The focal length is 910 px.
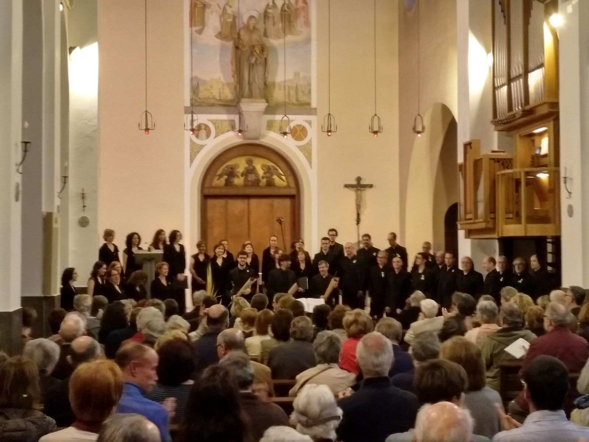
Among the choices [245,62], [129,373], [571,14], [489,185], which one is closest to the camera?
[129,373]

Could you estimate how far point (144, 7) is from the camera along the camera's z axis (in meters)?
18.6

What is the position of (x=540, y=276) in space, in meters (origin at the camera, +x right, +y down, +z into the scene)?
(3.14, 0.71, 11.63)

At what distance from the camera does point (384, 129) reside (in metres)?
19.1

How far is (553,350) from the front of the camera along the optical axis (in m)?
5.86

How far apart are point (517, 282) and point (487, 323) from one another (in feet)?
17.4

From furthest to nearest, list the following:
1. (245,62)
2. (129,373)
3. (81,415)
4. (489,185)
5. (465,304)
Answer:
(245,62)
(489,185)
(465,304)
(129,373)
(81,415)

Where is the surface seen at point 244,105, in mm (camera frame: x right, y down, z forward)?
(-1008, -2315, 18266)

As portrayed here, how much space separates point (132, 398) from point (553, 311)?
311 centimetres

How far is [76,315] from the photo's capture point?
648 cm

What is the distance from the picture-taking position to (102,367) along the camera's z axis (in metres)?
3.43

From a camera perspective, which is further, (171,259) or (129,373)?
(171,259)

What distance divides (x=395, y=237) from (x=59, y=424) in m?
11.6

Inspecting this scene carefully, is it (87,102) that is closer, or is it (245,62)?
(87,102)

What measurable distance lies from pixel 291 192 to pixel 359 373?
1372 centimetres

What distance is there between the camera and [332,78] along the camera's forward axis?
19.0 meters

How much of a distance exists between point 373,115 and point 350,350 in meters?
13.4

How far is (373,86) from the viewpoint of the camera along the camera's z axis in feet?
62.8

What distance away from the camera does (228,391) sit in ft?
10.0

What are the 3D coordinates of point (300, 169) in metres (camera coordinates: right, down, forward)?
(0.13, -1.07, 18.91)

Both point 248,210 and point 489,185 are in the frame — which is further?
point 248,210

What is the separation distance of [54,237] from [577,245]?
22.2 ft

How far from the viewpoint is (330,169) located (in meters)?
18.9
